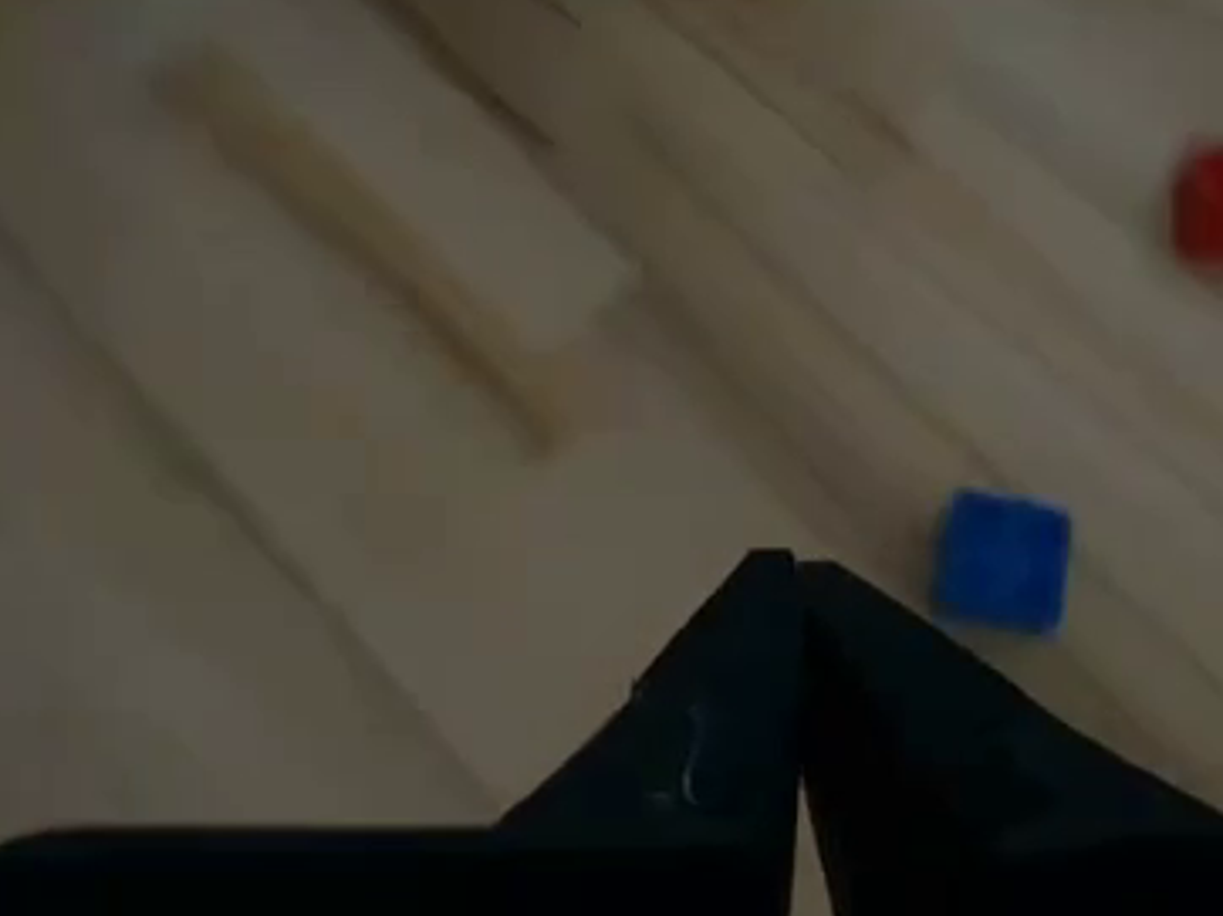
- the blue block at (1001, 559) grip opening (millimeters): 36
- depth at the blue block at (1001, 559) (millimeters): 292
